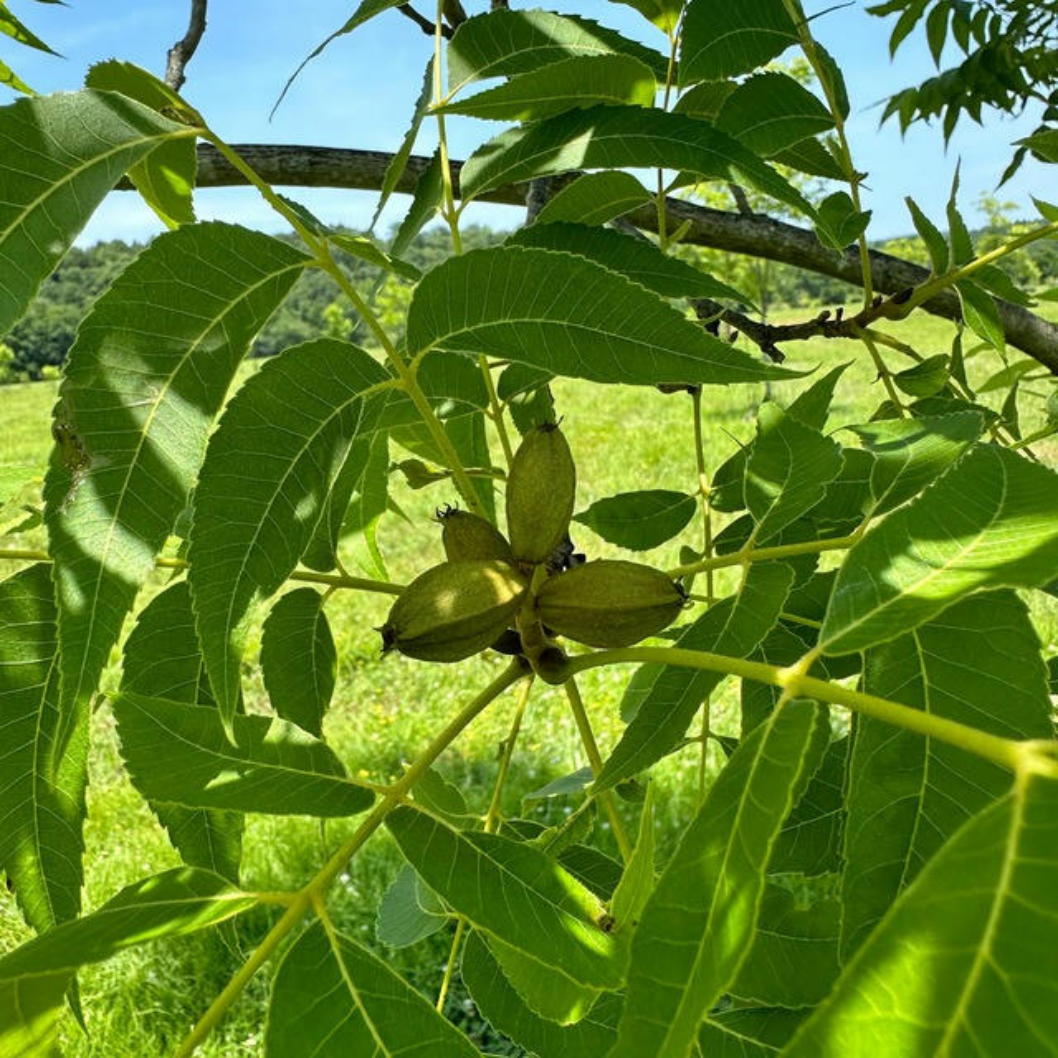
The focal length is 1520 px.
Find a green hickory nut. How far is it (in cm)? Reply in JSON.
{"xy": [609, 602], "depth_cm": 37.8}
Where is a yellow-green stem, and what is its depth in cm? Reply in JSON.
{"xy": [822, 693], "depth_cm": 28.4}
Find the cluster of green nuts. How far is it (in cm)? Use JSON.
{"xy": [526, 576], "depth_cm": 40.0}
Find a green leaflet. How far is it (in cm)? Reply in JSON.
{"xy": [144, 419], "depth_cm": 32.0}
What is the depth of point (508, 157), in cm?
39.8
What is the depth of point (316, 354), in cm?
34.0
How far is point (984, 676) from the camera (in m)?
0.31
